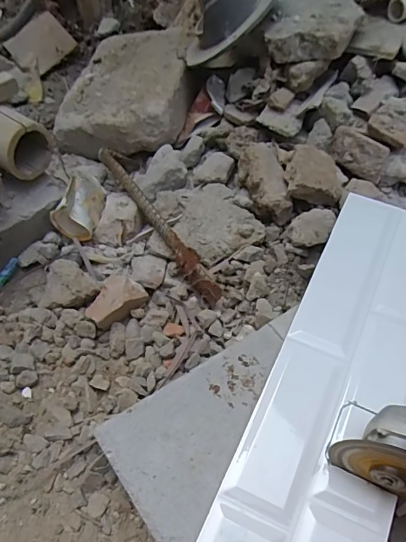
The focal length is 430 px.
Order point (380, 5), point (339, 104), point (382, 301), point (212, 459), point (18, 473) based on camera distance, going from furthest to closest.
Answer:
point (380, 5) > point (339, 104) > point (382, 301) > point (18, 473) > point (212, 459)

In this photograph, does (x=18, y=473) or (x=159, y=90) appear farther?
(x=159, y=90)

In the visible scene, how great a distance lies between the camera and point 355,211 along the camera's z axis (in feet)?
1.95

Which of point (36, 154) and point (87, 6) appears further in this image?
point (87, 6)

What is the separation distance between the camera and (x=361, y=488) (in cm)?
36.6

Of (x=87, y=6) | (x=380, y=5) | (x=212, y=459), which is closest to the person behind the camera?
(x=212, y=459)

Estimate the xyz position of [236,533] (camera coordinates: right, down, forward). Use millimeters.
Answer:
(30, 227, 335)

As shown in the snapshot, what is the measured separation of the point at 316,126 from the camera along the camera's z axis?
67.8 cm

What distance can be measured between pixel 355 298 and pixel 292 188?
0.18 m

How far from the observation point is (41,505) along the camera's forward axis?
0.41 m

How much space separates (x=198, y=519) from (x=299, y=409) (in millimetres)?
144

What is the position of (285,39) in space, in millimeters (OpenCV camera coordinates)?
(114, -310, 668)

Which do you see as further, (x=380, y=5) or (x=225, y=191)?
(x=380, y=5)

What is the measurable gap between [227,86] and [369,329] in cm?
48.3

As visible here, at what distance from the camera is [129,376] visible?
0.52 metres

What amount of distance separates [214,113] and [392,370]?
1.608ft

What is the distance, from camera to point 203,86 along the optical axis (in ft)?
2.50

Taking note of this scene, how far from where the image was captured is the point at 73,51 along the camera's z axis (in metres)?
0.94

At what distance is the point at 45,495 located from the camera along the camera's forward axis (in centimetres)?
42.1

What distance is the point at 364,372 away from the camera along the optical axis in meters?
0.44

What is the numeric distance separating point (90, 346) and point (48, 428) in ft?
0.38

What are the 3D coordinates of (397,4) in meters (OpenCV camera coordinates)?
(0.292, -0.389, 0.741)

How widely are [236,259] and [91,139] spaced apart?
1.032 ft
